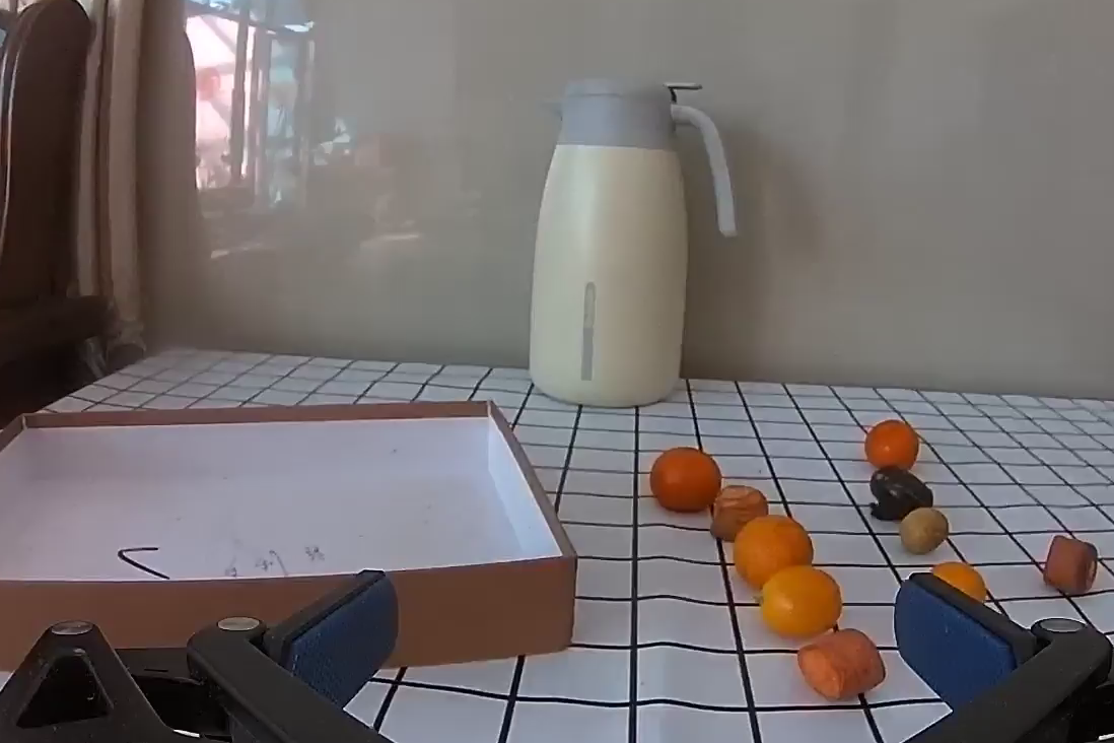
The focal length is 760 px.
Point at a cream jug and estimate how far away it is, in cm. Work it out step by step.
Position in the image: (610, 264)
Opposite edges: (621, 407), (647, 82)
Size in pixels = √((647 − 621)² + (407 − 82)²) = 326 px
True size ≈ 27.0 cm
Distance from the camera = focal length × true size / size in pixels = 760 × 27.0 / 326 = 62.9 cm
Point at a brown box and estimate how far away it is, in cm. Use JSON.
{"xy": [245, 508], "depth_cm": 39.7}
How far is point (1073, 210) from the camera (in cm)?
72.7
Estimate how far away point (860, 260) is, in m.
0.744
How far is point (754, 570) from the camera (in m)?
0.362
